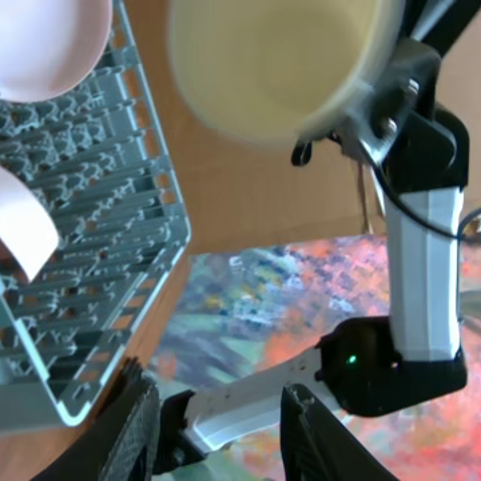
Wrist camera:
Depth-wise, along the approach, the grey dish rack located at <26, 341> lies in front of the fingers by 0.24 meters.
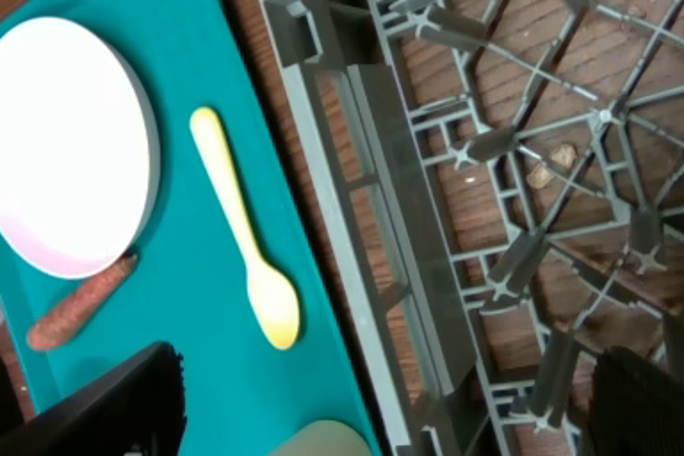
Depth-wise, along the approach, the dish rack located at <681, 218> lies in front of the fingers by 0.16 meters.
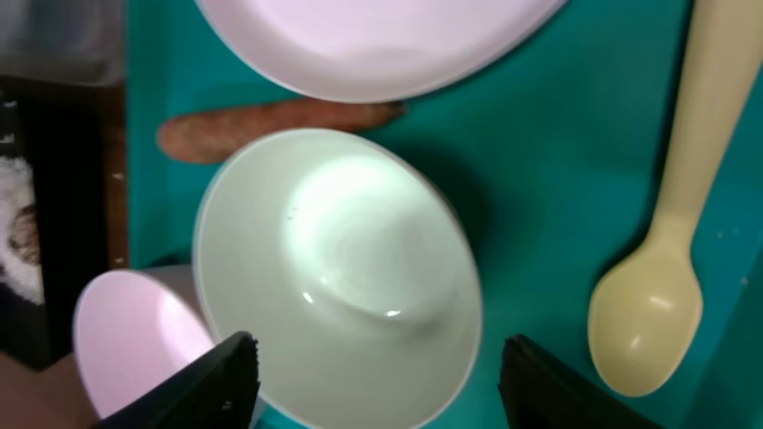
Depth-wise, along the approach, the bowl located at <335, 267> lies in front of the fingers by 0.08 meters.
